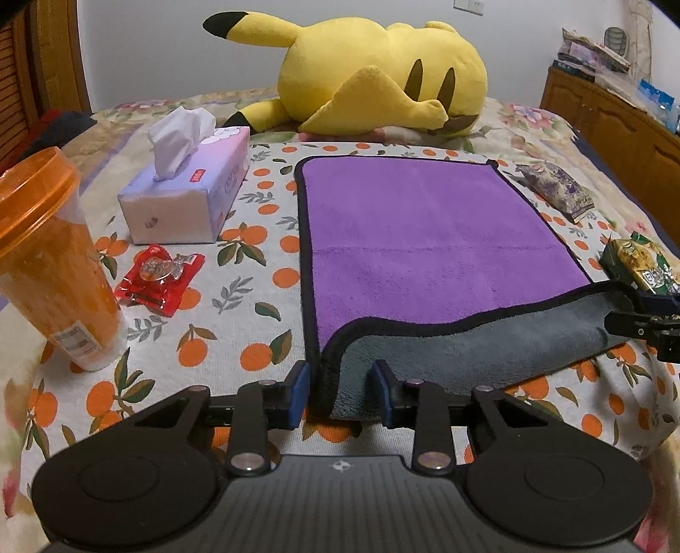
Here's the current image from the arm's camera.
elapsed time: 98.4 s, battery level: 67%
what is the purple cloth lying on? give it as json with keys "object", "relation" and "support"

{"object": "purple cloth", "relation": "on", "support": "white sheet with orange fruit print"}

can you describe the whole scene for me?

a purple cloth with a black border and a grey underside is spread on a fruit-print sheet, with its near edge folded over. around it are a tissue box, an orange-lidded container, a red wrapped packet and a couple of other packets, with a big yellow plush toy lying behind. black gripper parts show at the bottom and right edge, and there's a wooden cabinet with stuff on top at the back right.

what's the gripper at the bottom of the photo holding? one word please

nothing

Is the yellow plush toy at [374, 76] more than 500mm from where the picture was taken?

No.

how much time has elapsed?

98.4 s have elapsed.

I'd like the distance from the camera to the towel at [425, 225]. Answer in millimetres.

294

